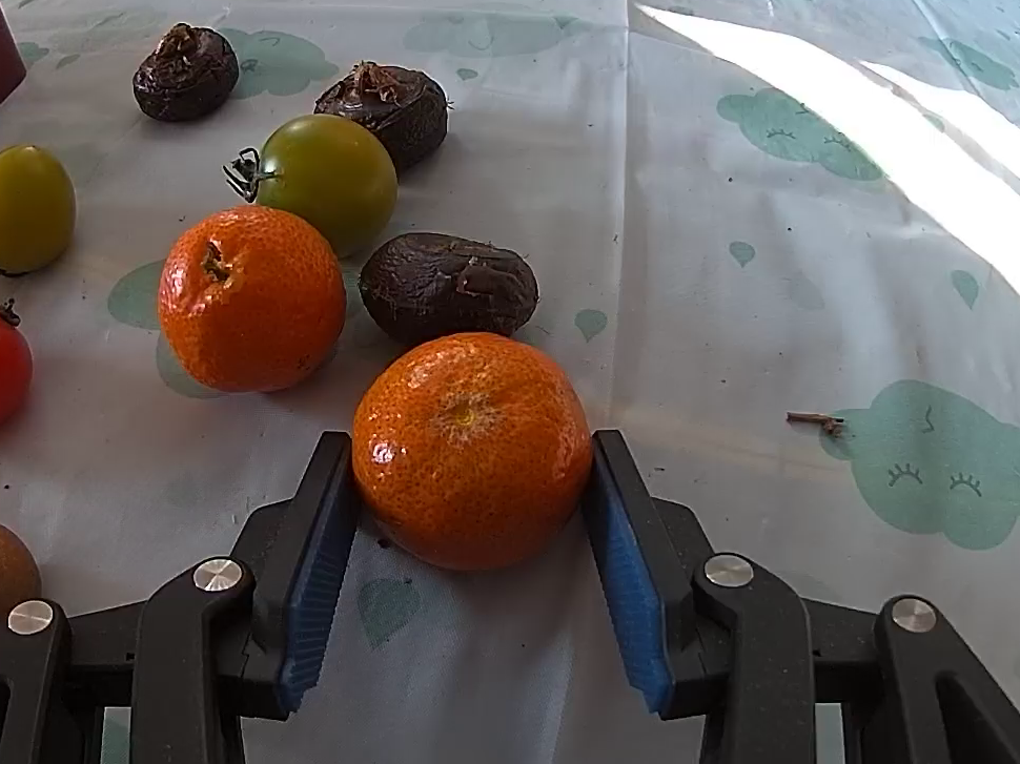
1. To put a marker next to the small brown fruit seen at (x=188, y=77) on the side nearest the small orange seen at (x=469, y=433), should it go on the left or right of the small brown fruit seen at (x=188, y=77) in the photo? Return JSON.
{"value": "right"}
2. If I crop a thin strip at a time from the right side, which of the small orange seen at (x=469, y=433) or the small brown fruit seen at (x=188, y=77) stays in the picture longer? Return JSON.
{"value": "the small brown fruit"}
